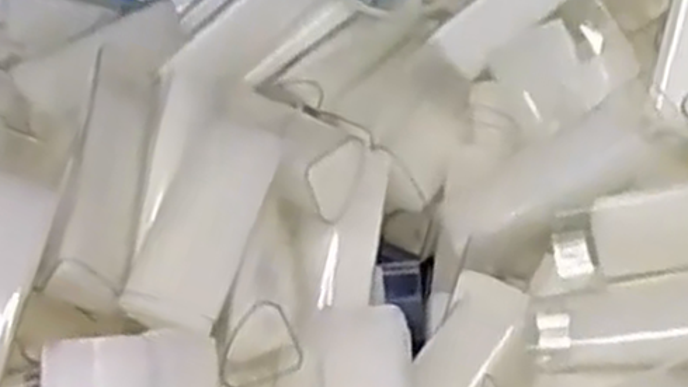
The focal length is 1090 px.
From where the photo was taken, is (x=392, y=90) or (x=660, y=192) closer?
(x=660, y=192)

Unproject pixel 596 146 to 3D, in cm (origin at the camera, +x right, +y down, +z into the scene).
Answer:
(6.4, -1.2, 27.8)

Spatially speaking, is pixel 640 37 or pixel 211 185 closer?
pixel 211 185

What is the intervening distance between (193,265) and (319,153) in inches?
1.69

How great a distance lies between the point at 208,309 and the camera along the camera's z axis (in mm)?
247

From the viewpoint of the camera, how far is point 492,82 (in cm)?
31.0

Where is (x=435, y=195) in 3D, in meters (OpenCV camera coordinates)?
(0.025, 0.001, 0.303)

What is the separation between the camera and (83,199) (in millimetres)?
250

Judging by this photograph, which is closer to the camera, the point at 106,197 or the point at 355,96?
the point at 106,197

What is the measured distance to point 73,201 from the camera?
248 millimetres

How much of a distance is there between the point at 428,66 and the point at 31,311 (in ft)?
0.47

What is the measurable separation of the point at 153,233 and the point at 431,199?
0.08 meters

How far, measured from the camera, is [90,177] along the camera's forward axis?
254 mm

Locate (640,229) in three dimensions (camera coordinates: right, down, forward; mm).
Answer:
(74, 9, 274)

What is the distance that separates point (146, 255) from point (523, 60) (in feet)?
0.39

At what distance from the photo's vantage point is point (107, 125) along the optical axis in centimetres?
26.3

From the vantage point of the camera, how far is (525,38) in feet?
0.98

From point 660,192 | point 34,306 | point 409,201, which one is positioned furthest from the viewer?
point 409,201

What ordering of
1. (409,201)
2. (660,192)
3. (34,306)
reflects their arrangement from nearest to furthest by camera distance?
(34,306) → (660,192) → (409,201)

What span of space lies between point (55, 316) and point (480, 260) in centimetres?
10.7

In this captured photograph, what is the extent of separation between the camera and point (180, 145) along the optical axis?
10.63 inches

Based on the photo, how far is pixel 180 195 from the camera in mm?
263
